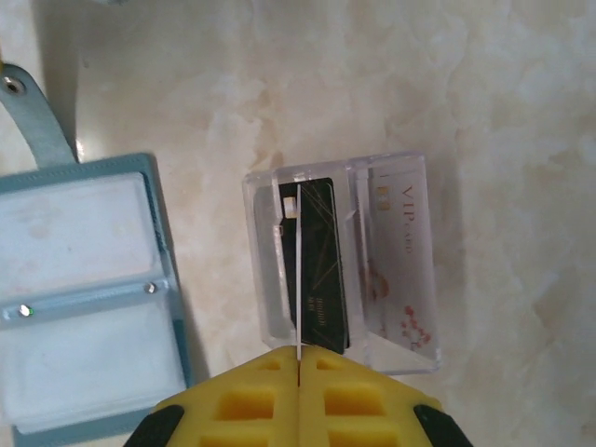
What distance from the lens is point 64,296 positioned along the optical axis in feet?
0.678

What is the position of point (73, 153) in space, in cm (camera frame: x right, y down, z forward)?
(-12.8, -4.2, 20.6)

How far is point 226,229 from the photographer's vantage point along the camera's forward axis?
0.219 meters

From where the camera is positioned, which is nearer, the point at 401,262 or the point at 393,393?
the point at 393,393

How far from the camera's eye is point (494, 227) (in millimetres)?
231

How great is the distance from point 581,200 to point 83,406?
32.8 cm

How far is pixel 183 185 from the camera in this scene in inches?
8.46

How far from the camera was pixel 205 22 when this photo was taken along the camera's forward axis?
0.682 ft

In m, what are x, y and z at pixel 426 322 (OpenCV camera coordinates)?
(0.058, 0.043, 0.165)

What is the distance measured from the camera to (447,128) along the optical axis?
0.223m

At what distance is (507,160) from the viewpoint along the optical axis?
22.8 cm

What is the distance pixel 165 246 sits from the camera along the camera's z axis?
213 millimetres

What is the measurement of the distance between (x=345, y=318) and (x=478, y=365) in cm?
12.1

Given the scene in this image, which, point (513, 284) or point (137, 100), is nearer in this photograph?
point (137, 100)

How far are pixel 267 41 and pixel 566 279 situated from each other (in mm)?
242

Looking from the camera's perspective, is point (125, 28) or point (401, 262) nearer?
point (401, 262)

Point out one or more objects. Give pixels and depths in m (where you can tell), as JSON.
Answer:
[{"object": "clear stand", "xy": [419, 354]}, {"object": "desk", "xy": [503, 112], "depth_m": 0.225}, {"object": "white VIP card", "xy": [400, 252], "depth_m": 0.174}, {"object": "dark card", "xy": [321, 270], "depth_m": 0.184}, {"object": "thin credit card", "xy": [296, 270]}]

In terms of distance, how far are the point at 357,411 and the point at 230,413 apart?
0.025 m
